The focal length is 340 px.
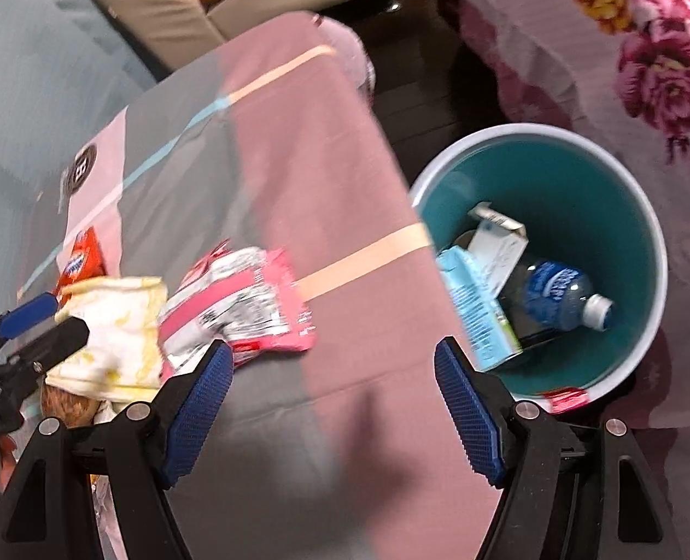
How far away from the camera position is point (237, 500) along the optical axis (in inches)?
7.22

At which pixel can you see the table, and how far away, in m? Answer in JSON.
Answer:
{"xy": [318, 136], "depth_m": 0.232}

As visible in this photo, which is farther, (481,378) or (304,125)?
(304,125)

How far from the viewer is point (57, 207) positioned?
358 mm

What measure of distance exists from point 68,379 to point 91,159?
322 mm

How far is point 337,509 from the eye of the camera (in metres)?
0.17

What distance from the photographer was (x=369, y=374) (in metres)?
0.18

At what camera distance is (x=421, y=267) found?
0.621 feet

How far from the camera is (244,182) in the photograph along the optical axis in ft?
0.79

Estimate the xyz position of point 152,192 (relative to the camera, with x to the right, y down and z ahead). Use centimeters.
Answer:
(-18.5, -8.2, 27.8)

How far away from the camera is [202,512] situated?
18.7 centimetres

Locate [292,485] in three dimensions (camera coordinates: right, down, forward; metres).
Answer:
(-0.031, 0.127, 0.178)

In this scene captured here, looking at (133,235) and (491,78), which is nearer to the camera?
(133,235)

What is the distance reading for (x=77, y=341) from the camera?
13.6cm

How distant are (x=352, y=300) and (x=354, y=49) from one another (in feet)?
1.38

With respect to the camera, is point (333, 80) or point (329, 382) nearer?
point (329, 382)

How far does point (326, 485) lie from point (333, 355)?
0.264ft

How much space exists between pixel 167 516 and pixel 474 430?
0.08 metres
